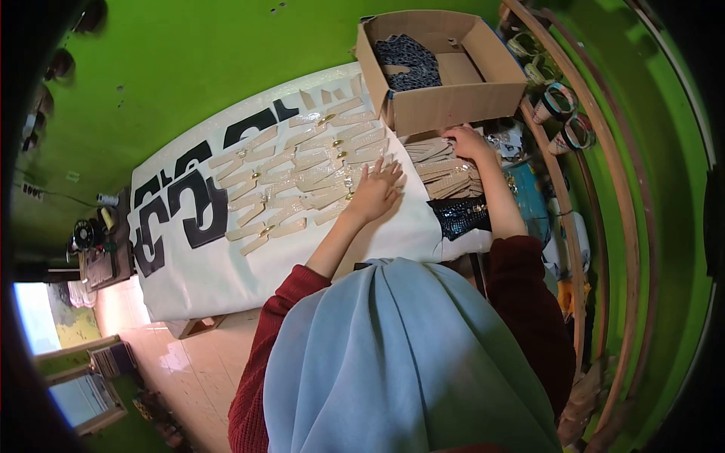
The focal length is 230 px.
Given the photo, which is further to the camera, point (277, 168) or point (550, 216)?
point (550, 216)

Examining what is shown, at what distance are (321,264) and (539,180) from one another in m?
0.770

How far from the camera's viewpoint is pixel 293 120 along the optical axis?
0.541m

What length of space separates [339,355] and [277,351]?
0.056 metres

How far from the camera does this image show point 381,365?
0.159m

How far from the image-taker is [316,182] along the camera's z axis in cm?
53.4

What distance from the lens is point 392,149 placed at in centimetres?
53.1

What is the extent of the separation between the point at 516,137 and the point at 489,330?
2.270 ft

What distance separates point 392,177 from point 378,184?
0.129 feet

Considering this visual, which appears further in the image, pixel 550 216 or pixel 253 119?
pixel 550 216

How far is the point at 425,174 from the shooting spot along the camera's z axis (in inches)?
19.79

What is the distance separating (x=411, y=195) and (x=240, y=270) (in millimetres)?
449

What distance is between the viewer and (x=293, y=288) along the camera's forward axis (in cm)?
33.3

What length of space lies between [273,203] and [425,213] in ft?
1.168

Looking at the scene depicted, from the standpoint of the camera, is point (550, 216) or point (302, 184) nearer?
point (302, 184)

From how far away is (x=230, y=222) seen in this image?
53.1cm

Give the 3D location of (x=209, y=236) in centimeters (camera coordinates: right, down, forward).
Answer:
(-43.4, 3.5, 52.9)

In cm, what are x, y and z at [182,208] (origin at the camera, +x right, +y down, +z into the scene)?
(-56.1, -4.7, 53.5)

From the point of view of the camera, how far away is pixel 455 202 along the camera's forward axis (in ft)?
1.594

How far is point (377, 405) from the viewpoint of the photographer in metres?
0.125

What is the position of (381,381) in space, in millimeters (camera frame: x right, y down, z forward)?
(10, 117, 144)
